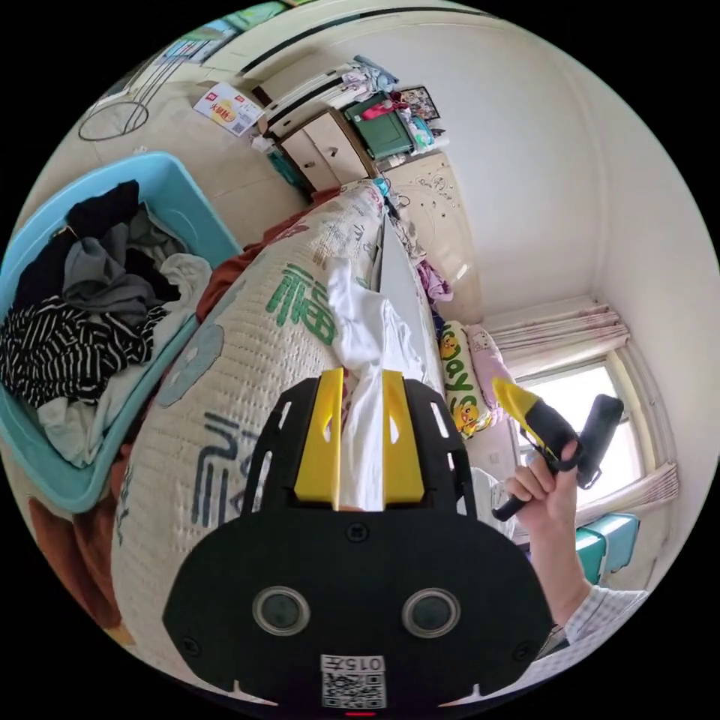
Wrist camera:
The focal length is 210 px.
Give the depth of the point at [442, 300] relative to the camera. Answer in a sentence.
The point at [442, 300] sits 7.9ft from the camera.
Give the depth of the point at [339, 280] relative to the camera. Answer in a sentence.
The point at [339, 280] sits 1.2ft from the camera.
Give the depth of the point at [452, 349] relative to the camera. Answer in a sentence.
The point at [452, 349] sits 7.1ft from the camera.
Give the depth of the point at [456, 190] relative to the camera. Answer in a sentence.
The point at [456, 190] sits 5.6ft from the camera.
